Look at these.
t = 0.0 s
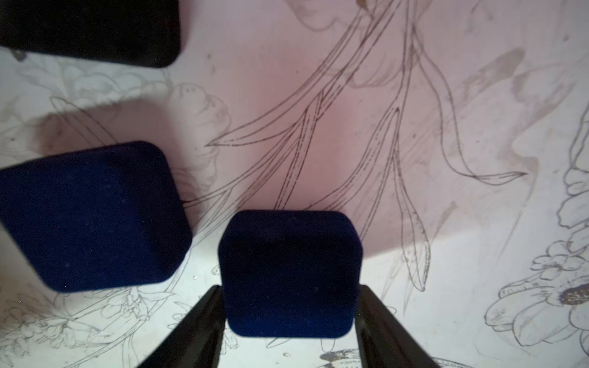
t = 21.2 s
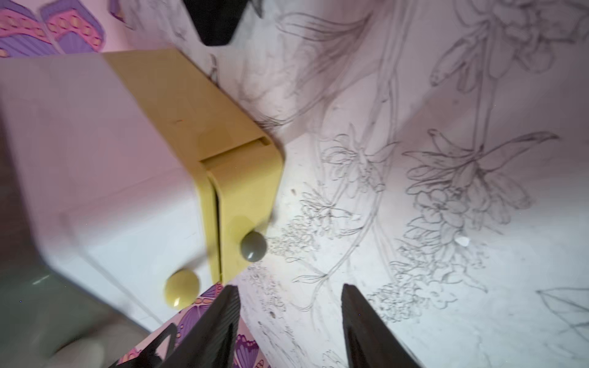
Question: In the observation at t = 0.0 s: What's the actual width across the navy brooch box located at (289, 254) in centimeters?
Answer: 5.7 cm

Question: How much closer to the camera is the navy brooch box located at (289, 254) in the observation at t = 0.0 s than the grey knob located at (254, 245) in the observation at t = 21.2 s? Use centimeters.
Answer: 12.5 cm

